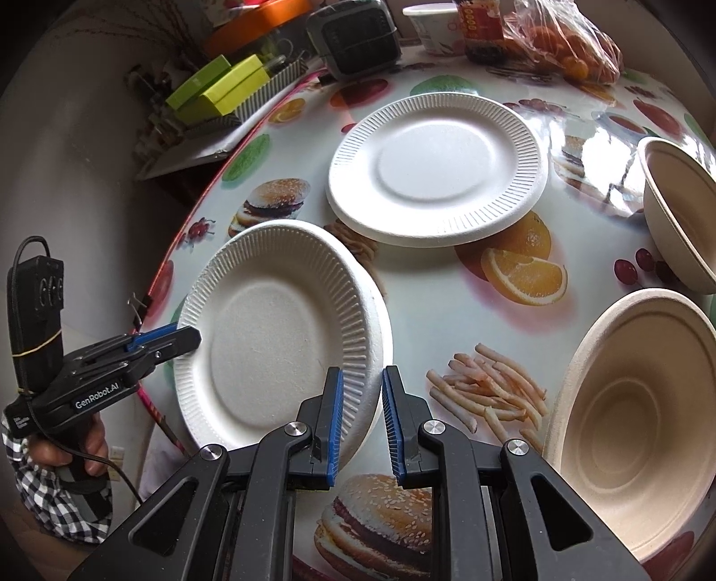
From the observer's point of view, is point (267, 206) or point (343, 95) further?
point (343, 95)

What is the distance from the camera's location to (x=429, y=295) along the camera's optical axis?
0.157 metres

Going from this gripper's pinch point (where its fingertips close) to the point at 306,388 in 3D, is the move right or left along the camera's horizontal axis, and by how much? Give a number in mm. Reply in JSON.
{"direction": "left", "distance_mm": 30}

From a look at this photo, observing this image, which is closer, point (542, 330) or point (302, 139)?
point (542, 330)

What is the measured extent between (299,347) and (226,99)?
0.544 metres

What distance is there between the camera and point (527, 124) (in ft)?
0.501

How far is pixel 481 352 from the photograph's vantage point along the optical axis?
0.441 feet

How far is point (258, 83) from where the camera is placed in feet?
1.373

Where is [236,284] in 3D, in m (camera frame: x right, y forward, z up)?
(-0.088, 0.188, 0.015)

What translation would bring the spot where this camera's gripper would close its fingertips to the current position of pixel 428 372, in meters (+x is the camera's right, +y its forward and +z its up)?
(0.037, 0.012, 0.000)

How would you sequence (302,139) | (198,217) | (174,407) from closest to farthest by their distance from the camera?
(174,407) < (302,139) < (198,217)

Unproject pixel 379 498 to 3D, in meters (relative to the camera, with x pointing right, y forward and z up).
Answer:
(0.012, 0.123, -0.106)

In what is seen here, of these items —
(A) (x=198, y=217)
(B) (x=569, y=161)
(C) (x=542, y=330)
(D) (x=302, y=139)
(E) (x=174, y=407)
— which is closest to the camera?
(C) (x=542, y=330)

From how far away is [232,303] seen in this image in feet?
0.624

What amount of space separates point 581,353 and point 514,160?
0.151m

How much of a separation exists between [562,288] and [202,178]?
112.8 centimetres

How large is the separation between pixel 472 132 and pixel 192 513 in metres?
0.275

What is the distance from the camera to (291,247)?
0.163 m

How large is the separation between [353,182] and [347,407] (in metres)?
0.168

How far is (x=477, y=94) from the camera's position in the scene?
0.706 feet

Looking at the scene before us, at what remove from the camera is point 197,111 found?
1.388 feet

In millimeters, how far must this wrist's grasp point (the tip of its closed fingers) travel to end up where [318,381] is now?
29

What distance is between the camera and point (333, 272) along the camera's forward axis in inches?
5.73

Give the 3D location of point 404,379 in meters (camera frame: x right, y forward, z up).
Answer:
(0.026, 0.145, -0.041)

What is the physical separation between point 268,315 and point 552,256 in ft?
0.603

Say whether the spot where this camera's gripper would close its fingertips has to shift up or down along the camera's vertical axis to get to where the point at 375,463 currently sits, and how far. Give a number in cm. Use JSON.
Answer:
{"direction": "down", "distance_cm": 5.0}
